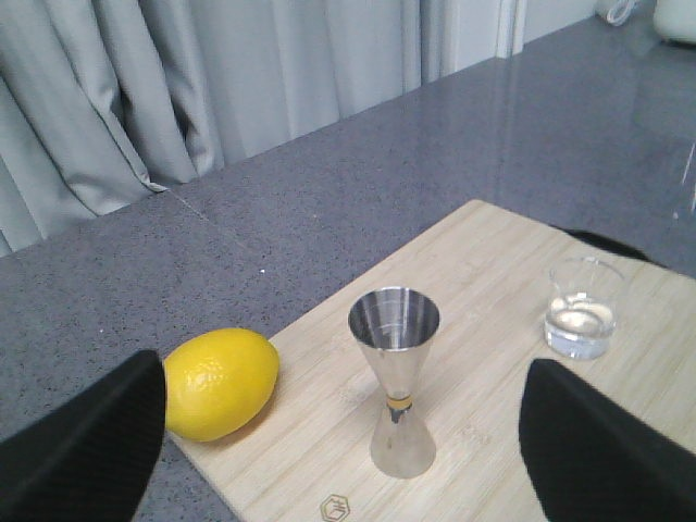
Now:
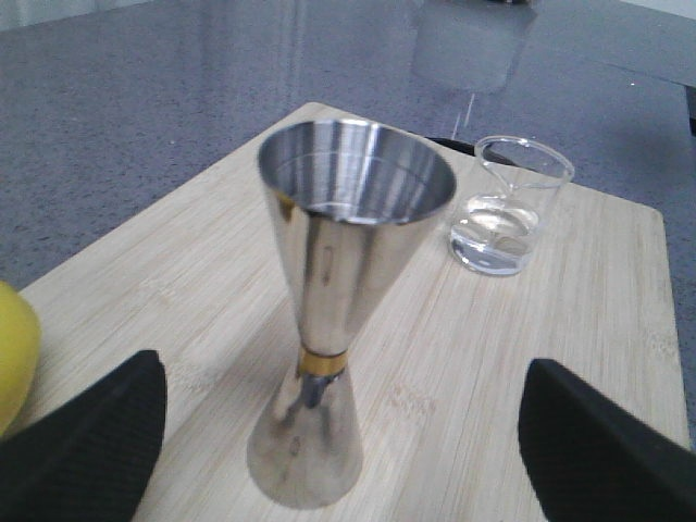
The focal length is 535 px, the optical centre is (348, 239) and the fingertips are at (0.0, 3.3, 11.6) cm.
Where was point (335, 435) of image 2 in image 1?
[410, 442]
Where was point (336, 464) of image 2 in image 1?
[411, 458]
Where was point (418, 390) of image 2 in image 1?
[482, 429]
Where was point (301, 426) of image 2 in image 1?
[391, 433]
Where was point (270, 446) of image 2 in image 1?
[378, 440]
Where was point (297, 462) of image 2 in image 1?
[390, 451]
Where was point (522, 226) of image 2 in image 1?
[600, 322]
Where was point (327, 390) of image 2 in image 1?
[402, 417]
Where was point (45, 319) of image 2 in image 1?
[284, 353]
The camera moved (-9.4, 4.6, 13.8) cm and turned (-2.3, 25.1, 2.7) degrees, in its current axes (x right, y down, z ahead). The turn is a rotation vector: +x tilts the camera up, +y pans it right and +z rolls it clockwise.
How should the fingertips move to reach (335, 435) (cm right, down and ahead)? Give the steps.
Same point in image 1: (410, 442)
Lens distortion: small
With the camera's turn undone = (410, 442) rotated by (2.3, -25.1, -2.7) degrees = (180, 428)
Disparity in x = 180 - 335 = -155 px
Pixels from centre = 180 - 348 = -168 px
Depth = (focal length * move right - pixels from centre * move ahead) / disparity = (535 * (-9.4) - (-168) * 13.8) / (-155) = (-5029 - (-2318.4)) / (-155) = -2710.6 / (-155) = 17.5 cm
Right of the camera = (x - centre x) * depth / focal length = (335 - 348) * 17.5 / 535 = -0.4 cm
Down from the camera = (y - centre y) * depth / focal length = (435 - 239) * 17.5 / 535 = 6.4 cm
Offset = (right, down, depth) - fingertips = (-0.4, 6.4, 17.5) - (0.0, 3.3, 11.6) = (-0.4, 3.1, 5.9) cm
If I closed now, would that point be between the fingertips? no
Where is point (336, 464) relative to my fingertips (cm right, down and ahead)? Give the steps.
Same point in image 1: (411, 458)
Lens distortion: small
With the camera's turn undone = (411, 458) rotated by (2.3, -25.1, -2.7) degrees = (182, 444)
Disparity in x = 182 - 336 = -154 px
Pixels from centre = 182 - 348 = -166 px
Depth = (focal length * move right - pixels from centre * move ahead) / disparity = (535 * (-9.4) - (-166) * 13.8) / (-154) = (-5029 - (-2290.8)) / (-154) = -2738.2 / (-154) = 17.8 cm
Right of the camera = (x - centre x) * depth / focal length = (336 - 348) * 17.8 / 535 = -0.4 cm
Down from the camera = (y - centre y) * depth / focal length = (464 - 239) * 17.8 / 535 = 7.5 cm
Offset = (right, down, depth) - fingertips = (-0.4, 7.5, 17.8) - (0.0, 3.3, 11.6) = (-0.4, 4.2, 6.2) cm
If I closed now, would that point be between the fingertips? no
